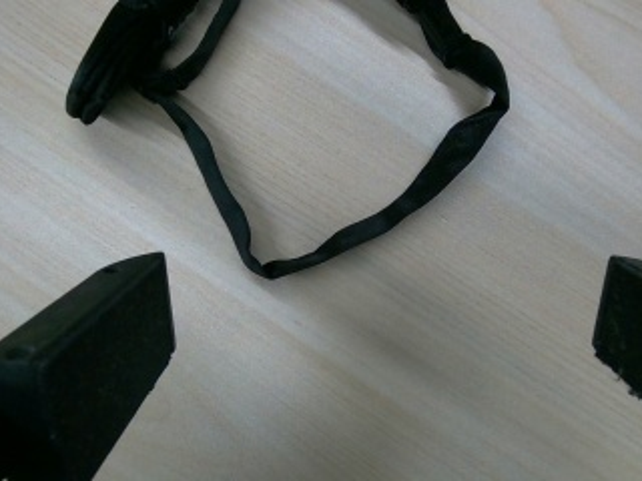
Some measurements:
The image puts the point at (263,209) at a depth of 154 millimeters.
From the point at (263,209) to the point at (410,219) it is 51 millimeters.
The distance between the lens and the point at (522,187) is 145 millimeters.
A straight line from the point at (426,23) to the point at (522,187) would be 65 millimeters long.
